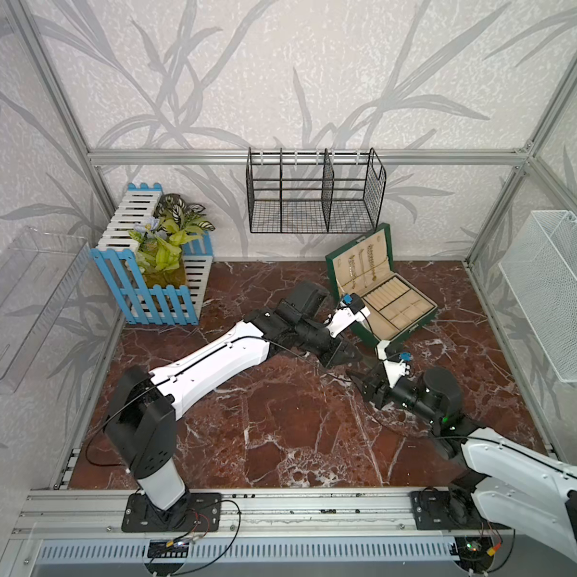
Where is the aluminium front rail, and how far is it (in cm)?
(68, 513), 76.3 cm
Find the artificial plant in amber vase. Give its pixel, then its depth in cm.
(161, 241), 90.4 cm
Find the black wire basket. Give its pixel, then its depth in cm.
(289, 192), 106.5 cm
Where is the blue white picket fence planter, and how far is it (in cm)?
(116, 257), 86.7 cm
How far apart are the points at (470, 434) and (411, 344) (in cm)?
41.5
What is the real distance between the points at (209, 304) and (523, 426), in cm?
90.9
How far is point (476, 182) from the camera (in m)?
1.05
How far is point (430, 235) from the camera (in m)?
1.21
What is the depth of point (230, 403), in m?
0.91
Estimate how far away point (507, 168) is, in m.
1.01
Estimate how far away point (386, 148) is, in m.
0.97
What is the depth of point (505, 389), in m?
0.93
